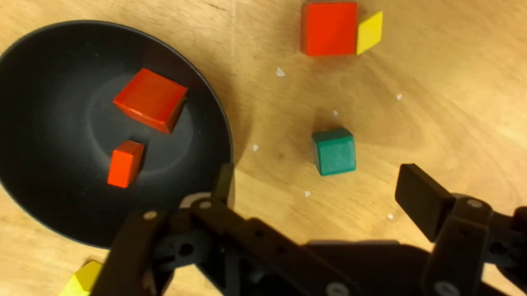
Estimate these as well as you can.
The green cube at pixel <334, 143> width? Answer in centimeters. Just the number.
3.6

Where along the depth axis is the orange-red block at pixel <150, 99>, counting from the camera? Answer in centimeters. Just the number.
23.4

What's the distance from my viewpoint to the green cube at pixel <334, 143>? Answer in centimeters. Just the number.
26.2

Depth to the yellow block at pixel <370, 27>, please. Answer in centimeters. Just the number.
22.6

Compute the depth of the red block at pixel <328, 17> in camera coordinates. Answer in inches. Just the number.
8.7

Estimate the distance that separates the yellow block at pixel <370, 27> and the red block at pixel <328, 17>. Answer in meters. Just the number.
0.033

